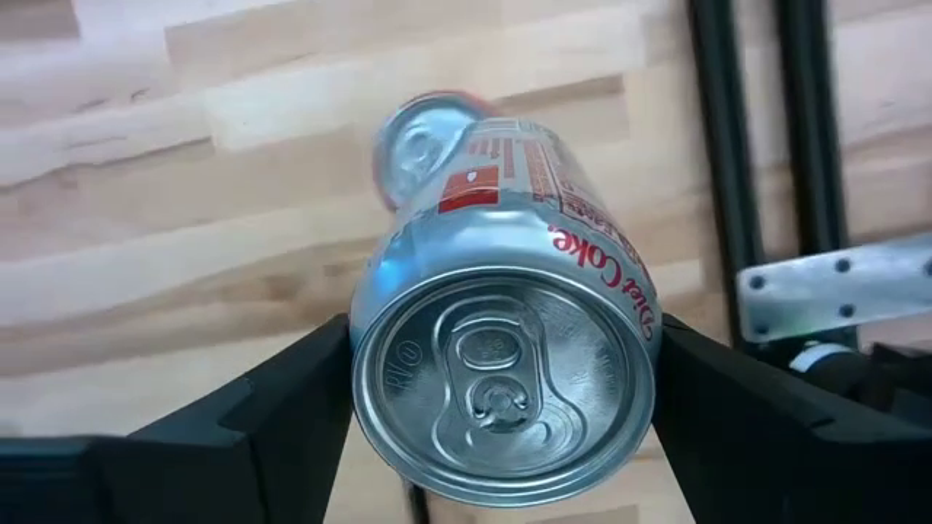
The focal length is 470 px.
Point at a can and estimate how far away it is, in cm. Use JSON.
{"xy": [506, 310], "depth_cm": 8.7}
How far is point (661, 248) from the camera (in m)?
0.33
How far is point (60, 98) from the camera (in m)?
0.33
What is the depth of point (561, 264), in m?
0.08
